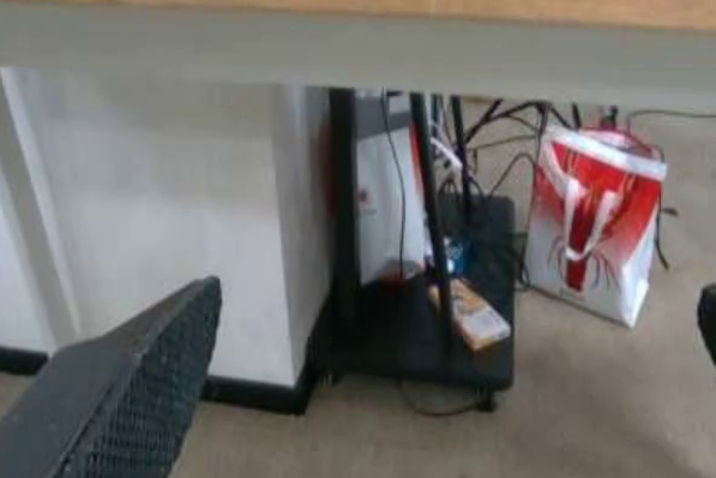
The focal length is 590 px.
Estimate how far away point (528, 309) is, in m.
1.421
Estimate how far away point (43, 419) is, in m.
0.074
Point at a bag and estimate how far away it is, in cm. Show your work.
Location: (595, 207)
Edges: (530, 214), (654, 233)
Span in pixels = √((654 - 530)² + (233 - 214)²) = 125 px
Real span ≈ 28.3 cm
Distance = focal length × real span / span in pixels = 590 × 28.3 / 125 = 133.6 cm
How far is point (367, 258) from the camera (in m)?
1.216
